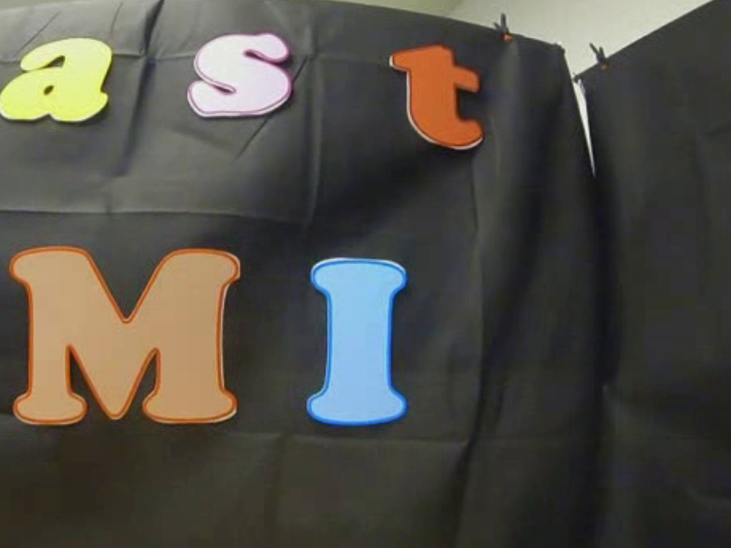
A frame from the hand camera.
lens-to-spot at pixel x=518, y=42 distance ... 106 cm
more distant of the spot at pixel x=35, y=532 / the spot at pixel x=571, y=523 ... the spot at pixel x=571, y=523
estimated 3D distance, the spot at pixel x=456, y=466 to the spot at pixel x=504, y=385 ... 17 cm
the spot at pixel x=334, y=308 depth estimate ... 78 cm
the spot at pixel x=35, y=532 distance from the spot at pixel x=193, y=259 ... 55 cm
